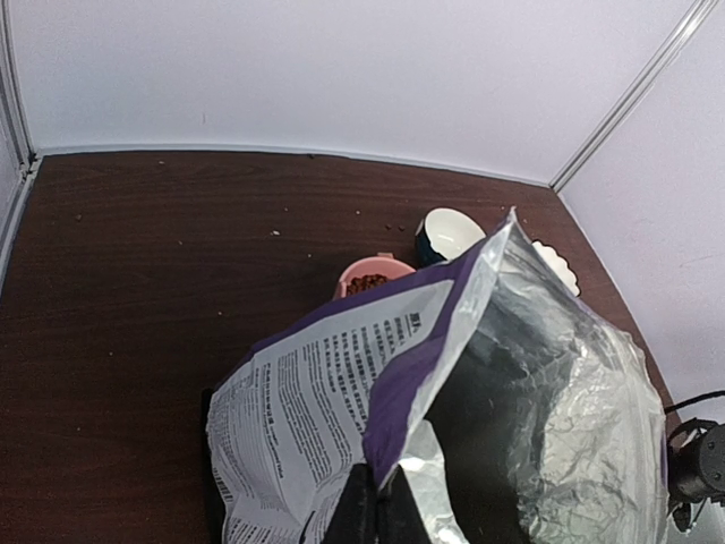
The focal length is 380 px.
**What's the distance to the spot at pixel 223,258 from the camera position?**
Roughly 0.44 m.

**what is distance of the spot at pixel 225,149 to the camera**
The camera is 0.55 m from the spot at pixel 225,149.

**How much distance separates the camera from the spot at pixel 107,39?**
0.35 m or so.

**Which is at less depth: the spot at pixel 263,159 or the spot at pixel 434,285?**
That's the spot at pixel 434,285.

